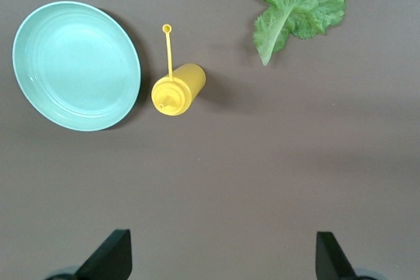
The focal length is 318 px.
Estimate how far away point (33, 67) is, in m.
0.498
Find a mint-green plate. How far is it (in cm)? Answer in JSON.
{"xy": [76, 65], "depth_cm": 50.1}
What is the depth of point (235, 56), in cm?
49.4
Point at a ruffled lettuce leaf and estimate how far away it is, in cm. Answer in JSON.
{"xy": [302, 0], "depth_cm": 44.8}
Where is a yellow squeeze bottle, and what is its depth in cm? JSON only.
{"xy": [179, 88], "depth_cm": 36.3}
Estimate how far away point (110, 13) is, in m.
0.482
